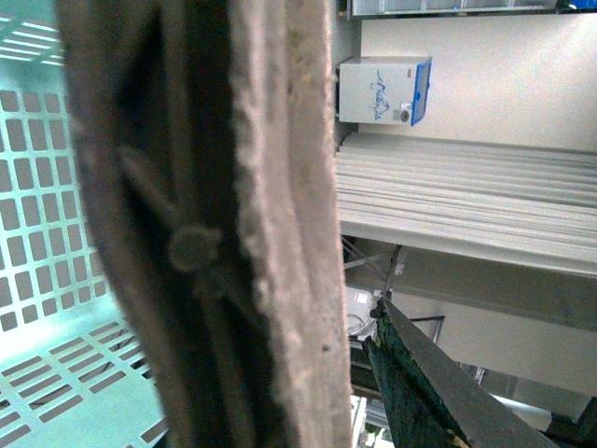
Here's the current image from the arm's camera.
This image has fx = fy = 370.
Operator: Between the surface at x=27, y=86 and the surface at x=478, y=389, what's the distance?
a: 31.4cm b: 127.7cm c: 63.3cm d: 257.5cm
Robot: a
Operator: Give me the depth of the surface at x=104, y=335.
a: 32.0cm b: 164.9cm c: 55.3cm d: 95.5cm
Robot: a
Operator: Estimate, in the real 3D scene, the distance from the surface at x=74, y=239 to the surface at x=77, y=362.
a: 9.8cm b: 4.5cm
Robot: a
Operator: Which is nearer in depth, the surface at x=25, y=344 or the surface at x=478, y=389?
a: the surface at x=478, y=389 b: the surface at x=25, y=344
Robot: a
